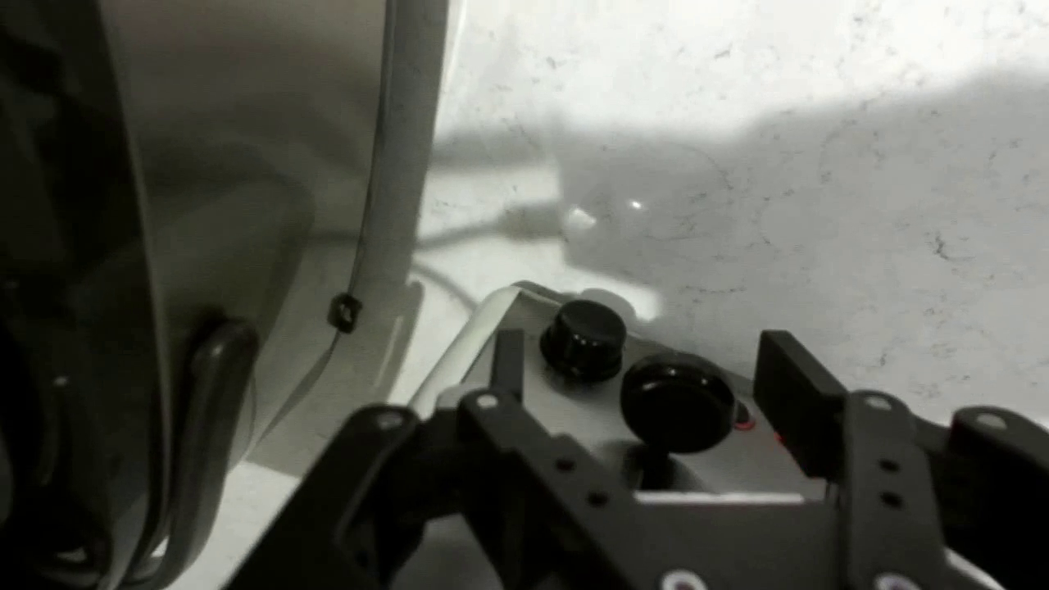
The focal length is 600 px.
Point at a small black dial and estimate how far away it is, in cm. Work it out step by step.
Pixel: (583, 338)
Endpoints: (571, 377), (599, 304)
Apparent size = sqrt((599 - 571)^2 + (377 - 304)^2) = 78 px
Real size: about 2.7 cm
Distance = focal length * real size / apparent size = 600 * 2.7 / 78 = 20.8 cm
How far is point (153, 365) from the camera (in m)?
0.14
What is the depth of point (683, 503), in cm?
9.5
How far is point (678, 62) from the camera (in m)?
0.20
